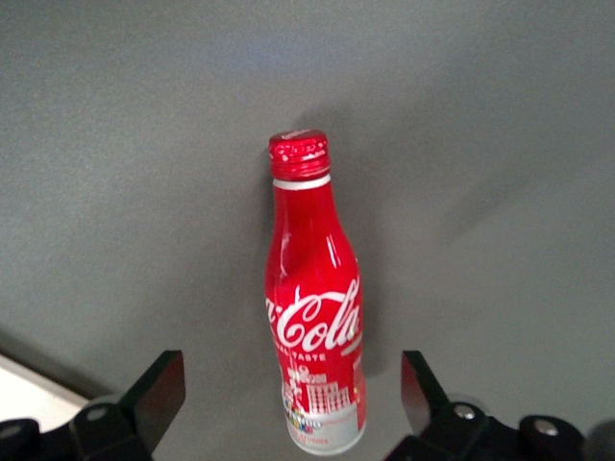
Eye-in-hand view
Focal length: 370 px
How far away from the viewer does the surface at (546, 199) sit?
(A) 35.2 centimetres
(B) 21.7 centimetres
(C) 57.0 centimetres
B
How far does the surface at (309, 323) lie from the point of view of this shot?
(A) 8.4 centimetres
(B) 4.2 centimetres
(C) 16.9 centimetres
C
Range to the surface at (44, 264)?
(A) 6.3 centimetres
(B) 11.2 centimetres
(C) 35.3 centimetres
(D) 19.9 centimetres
D
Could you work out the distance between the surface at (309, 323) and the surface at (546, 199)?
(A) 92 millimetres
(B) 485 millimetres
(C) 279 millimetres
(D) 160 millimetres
D
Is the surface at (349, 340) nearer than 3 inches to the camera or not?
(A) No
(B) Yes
A
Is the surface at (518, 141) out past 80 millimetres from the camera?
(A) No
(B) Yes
B
